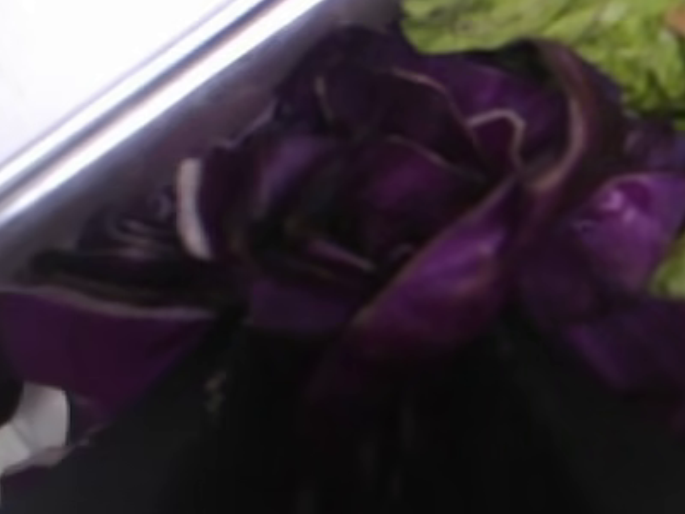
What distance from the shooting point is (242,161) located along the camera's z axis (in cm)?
10.9

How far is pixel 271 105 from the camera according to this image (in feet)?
0.37

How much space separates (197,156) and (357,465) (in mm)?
43

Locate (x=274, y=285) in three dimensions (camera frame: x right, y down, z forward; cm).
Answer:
(-0.9, 0.4, 10.8)

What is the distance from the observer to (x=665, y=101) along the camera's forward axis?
114 millimetres

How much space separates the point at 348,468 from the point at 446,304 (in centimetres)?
2.3

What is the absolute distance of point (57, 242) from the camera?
0.11 meters

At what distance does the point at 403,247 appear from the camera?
0.364 feet

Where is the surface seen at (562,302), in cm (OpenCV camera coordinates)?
(2.8, 0.6, 10.8)

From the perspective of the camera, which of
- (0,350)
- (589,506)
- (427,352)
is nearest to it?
(589,506)

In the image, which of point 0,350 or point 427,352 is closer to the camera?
point 427,352

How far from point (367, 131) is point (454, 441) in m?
0.04

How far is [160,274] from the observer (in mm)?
110

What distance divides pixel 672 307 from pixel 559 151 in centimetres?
2.6

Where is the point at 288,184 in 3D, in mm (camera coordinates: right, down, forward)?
(-7, -9, 109)

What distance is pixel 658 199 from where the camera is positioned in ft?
0.37

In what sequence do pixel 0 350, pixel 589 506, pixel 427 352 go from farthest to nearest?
1. pixel 0 350
2. pixel 427 352
3. pixel 589 506

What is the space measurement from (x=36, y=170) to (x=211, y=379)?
1.24 inches

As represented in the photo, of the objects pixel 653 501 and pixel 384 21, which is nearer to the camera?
pixel 653 501

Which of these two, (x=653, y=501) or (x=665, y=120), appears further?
(x=665, y=120)

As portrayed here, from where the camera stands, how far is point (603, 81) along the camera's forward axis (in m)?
0.11

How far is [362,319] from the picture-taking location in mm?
101
